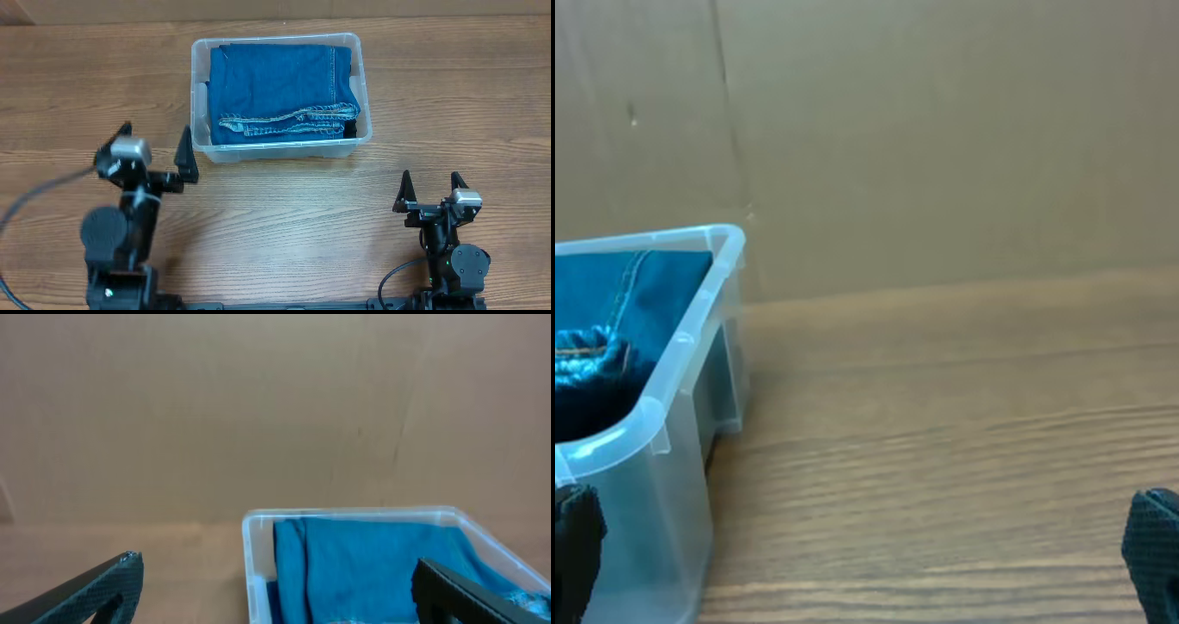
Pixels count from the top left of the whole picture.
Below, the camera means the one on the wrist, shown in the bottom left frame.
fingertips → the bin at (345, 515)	38.9 centimetres
